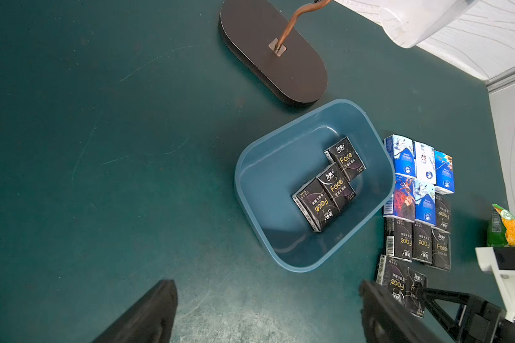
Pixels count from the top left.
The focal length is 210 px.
Q: Can you confirm the white mount at x=502, y=269 lies to the right of the end effector? Write 1 for yes and 0 for no.
A: 1
Q: Along the gripper's forward direction, how far do the fingertips have left to the white mount at x=502, y=269 in millimeters?
A: 142 millimetres
